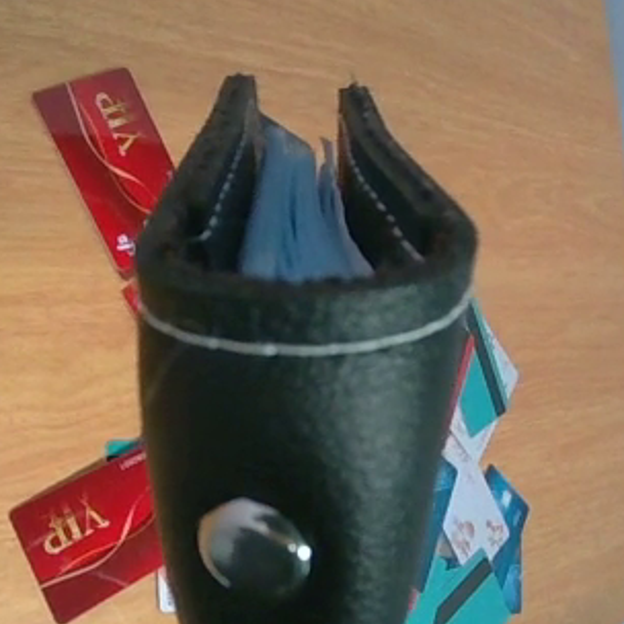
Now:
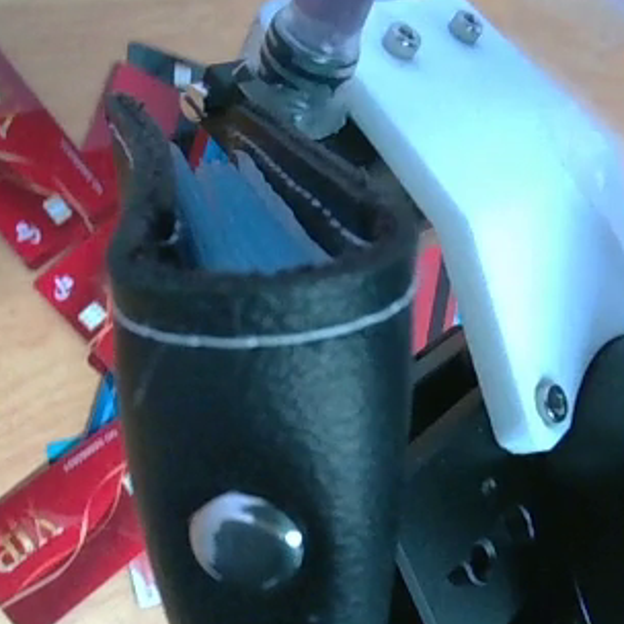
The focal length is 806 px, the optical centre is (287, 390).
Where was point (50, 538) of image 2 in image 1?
[96, 530]
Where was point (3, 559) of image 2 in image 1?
[51, 541]
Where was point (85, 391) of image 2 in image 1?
hidden
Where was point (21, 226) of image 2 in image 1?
[122, 238]
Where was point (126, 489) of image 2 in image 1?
hidden
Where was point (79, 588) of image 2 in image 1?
[112, 582]
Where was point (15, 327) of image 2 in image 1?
[100, 327]
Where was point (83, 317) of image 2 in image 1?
hidden
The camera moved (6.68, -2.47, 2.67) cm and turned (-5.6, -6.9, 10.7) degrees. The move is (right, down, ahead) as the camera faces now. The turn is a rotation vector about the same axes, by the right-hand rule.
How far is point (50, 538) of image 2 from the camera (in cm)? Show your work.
Same point in image 1: (96, 530)
Lens distortion: small
Corrected for the turn = (96, 530) rotated by (5.6, 6.9, -10.7) degrees = (218, 471)
Shift in x = 218 - 50 = 168 px
Pixels from centre = 218 - 287 = -69 px
Depth = (focal length * move right - pixels from centre * move ahead) / shift = (806 * 6.68 - (-69) * 2.67) / 168 = (5384.08 - (-184.23)) / 168 = 5568.31 / 168 = 33.1 cm
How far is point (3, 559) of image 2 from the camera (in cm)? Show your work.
Same point in image 1: (51, 541)
Lens distortion: small
Corrected for the turn = (51, 541) rotated by (5.6, 6.9, -10.7) degrees = (179, 489)
Shift in x = 179 - 3 = 176 px
Pixels from centre = 179 - 287 = -108 px
Depth = (focal length * move right - pixels from centre * move ahead) / shift = (806 * 6.68 - (-108) * 2.67) / 176 = (5384.08 - (-288.36)) / 176 = 5672.44 / 176 = 32.2 cm
